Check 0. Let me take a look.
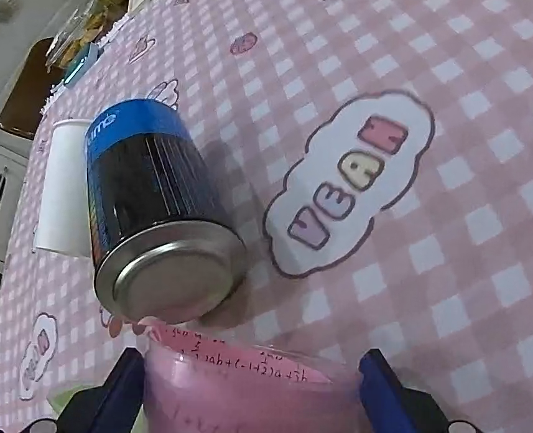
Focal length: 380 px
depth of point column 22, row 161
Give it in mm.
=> 1293 millimetres
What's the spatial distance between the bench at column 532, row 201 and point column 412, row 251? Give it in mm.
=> 50 millimetres
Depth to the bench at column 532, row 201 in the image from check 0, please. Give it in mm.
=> 112 millimetres
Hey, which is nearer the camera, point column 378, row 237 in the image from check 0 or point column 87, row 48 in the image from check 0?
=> point column 378, row 237 in the image from check 0
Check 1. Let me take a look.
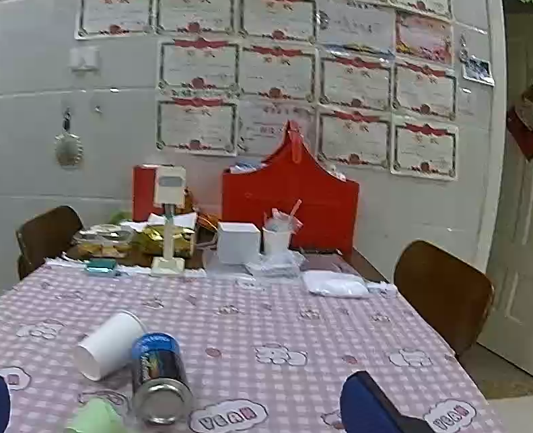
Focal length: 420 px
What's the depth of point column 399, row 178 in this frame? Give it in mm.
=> 1456 millimetres
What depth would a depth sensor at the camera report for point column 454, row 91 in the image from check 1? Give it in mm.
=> 1414 millimetres
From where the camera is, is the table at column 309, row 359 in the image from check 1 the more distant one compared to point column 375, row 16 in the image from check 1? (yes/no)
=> no
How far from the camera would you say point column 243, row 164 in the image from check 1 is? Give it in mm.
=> 1400 millimetres
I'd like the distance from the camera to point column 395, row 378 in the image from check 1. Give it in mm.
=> 567 millimetres
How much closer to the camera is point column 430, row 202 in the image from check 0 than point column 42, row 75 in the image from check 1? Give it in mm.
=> 1159 millimetres
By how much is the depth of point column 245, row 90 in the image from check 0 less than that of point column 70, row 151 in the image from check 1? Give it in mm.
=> 1120 millimetres
